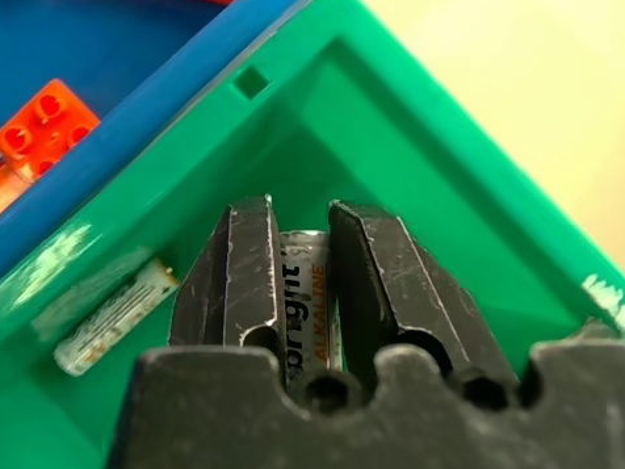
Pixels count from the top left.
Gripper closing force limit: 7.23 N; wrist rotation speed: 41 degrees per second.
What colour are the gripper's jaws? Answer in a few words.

Black

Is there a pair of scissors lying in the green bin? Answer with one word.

No

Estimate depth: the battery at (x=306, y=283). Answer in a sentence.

It's about 10.2 centimeters away.

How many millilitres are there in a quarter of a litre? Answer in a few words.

250 millilitres

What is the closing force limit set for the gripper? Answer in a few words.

7.23 N

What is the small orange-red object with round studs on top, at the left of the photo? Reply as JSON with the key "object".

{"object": "toy building brick"}

